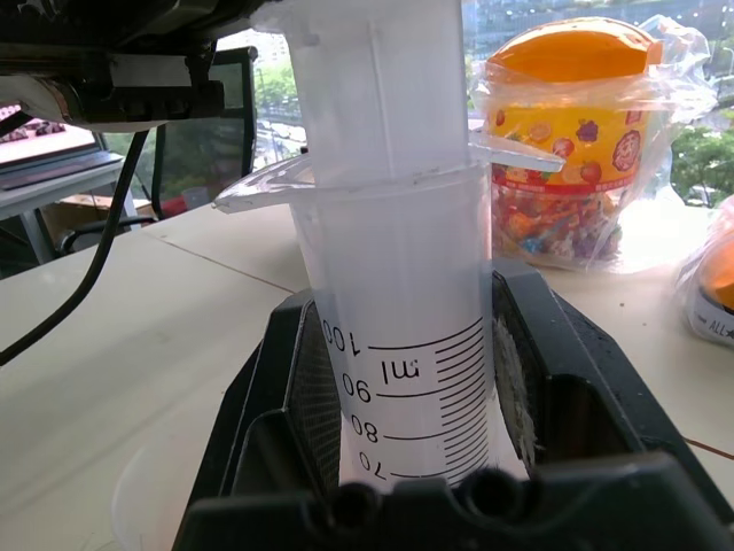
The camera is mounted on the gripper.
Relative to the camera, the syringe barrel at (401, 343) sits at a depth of 3.0 in.
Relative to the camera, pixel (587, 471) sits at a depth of 2.2 in.
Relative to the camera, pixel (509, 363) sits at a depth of 3.0 in.
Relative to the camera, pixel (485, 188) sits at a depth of 3.0 in.
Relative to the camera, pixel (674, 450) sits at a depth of 2.4 in.
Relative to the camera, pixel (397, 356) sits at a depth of 3.1 in.
